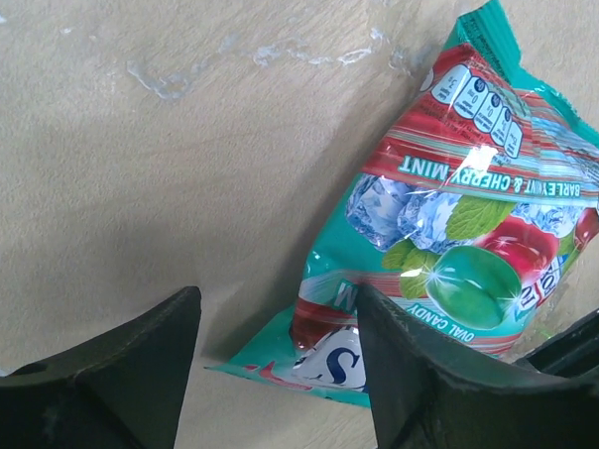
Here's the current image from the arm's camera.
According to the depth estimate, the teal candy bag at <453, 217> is 5.4 in from the camera.
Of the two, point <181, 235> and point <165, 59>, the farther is point <181, 235>.
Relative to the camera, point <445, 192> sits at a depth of 5.2 in.
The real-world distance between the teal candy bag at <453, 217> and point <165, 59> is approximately 4.3 in.
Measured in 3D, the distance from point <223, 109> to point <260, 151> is 0.8 in.
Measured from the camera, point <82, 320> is 5.8 in away.
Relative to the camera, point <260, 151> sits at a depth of 5.5 in.
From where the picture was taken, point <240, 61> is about 5.0 in away.
